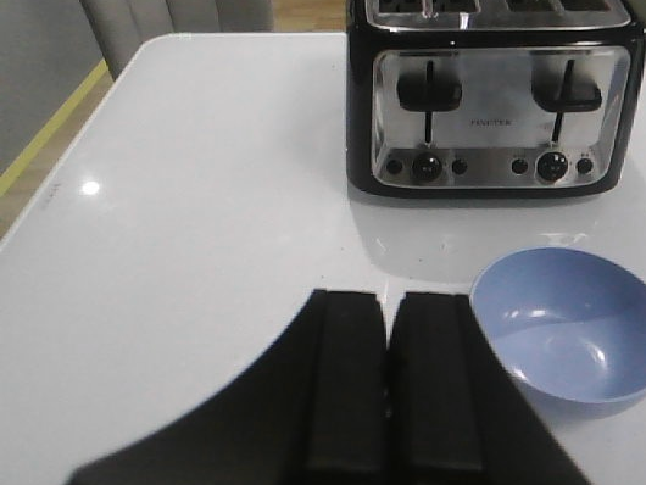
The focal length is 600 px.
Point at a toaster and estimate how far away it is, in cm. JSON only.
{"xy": [496, 61], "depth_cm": 48.9}
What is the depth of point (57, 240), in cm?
54.5
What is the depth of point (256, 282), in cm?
50.4
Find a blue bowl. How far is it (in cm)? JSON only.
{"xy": [578, 329], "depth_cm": 45.2}
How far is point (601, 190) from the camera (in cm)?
56.7
